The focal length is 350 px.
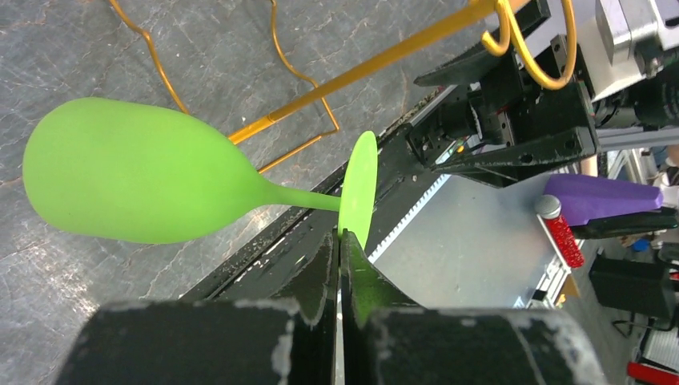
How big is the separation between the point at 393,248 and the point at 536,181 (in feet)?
1.518

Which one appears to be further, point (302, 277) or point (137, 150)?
point (137, 150)

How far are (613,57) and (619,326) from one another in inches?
153.20

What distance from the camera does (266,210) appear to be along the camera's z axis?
0.437 m

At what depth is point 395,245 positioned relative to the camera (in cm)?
55.2

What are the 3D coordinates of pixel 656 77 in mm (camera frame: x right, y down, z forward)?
(249, -93, 275)

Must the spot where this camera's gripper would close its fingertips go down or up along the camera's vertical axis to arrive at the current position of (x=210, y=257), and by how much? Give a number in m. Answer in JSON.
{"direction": "down", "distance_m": 0.055}

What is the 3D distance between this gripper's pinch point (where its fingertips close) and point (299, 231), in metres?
0.318

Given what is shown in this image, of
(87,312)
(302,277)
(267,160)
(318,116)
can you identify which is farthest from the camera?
(318,116)

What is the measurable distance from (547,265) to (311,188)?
65.6cm

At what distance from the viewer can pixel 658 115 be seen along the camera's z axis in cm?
28.5

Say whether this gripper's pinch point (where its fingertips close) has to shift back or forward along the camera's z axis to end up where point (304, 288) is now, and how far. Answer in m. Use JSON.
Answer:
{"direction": "back", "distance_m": 0.064}

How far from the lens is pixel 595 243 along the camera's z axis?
2.795 m

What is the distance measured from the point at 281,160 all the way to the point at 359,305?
38.8 cm

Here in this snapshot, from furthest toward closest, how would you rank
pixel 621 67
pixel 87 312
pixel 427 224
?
pixel 427 224
pixel 87 312
pixel 621 67

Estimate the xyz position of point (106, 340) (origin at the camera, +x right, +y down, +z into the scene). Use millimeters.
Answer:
(-22, 13, 31)

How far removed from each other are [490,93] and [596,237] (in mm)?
679

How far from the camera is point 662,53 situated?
224 millimetres

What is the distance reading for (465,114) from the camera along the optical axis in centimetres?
55.4

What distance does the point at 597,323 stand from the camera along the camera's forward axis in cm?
283.8

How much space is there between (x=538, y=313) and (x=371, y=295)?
5.0 cm

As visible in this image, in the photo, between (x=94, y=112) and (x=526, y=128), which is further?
(x=526, y=128)

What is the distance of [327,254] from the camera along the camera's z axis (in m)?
0.112

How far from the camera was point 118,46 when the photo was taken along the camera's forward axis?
0.350 metres

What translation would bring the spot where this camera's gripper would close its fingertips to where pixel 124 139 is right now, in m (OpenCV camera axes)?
(-0.106, -0.045, 0.019)

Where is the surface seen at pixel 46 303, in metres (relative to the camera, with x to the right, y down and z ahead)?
(-0.274, 0.100, 0.315)

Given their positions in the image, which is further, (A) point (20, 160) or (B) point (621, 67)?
(A) point (20, 160)
